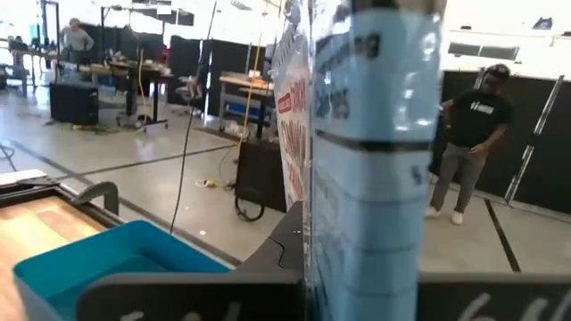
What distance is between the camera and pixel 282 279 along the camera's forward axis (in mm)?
35

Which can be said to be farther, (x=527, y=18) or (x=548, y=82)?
(x=527, y=18)

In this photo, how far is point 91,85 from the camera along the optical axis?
4.110 m

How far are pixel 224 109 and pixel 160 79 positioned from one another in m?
1.076

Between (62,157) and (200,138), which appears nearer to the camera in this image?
(62,157)

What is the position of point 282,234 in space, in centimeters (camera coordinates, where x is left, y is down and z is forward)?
(0.0, 1.9, 7.6)

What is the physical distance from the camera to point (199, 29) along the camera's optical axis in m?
4.829

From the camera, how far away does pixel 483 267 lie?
248.8 cm

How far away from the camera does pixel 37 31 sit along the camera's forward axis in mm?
4511

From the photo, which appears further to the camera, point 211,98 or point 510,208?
point 211,98

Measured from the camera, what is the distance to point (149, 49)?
14.005ft

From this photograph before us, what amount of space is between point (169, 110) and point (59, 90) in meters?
1.737

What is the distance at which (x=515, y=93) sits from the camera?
3.656 m

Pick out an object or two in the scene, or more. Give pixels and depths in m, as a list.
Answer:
- person (473, 144): 2.948 m

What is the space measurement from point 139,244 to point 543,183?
4.894 metres

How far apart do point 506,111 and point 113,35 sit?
210.74 inches

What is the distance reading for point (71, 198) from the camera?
2.118 ft

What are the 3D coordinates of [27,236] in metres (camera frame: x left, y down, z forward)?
(0.461, 0.133, 0.517)
